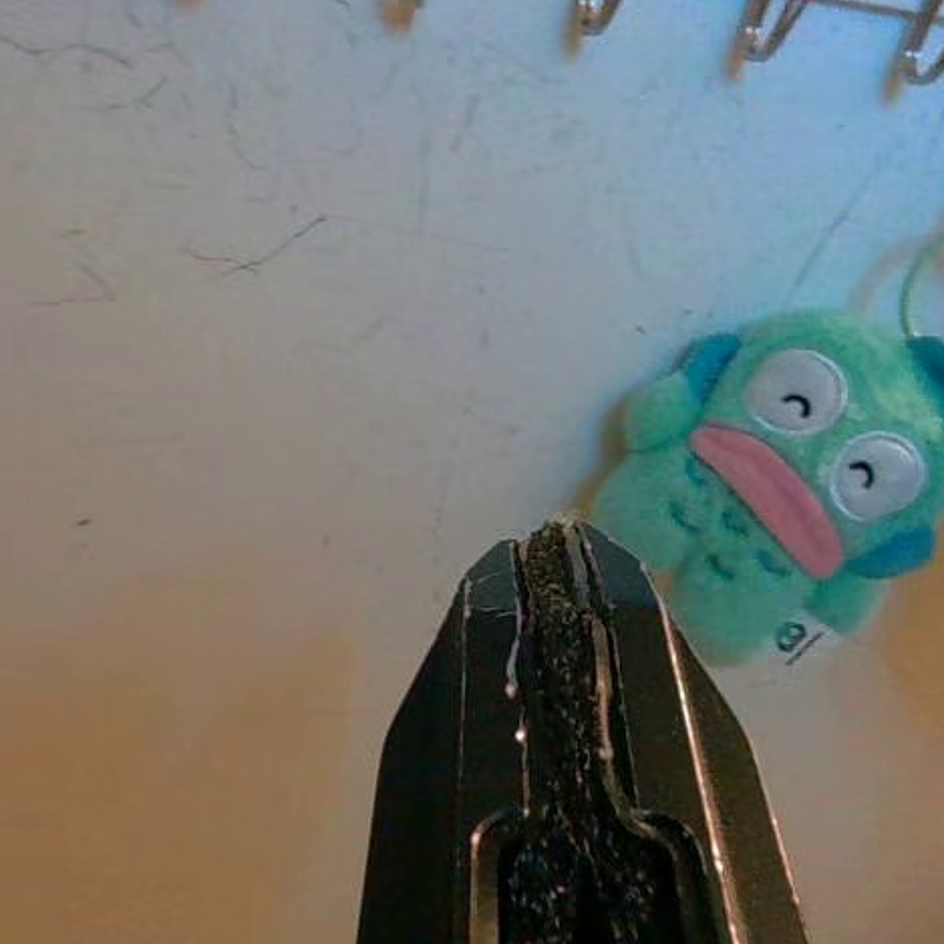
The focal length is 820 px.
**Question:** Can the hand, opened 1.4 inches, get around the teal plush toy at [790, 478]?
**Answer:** no

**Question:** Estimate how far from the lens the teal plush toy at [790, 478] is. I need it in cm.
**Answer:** The camera is 19.9 centimetres from the teal plush toy at [790, 478].

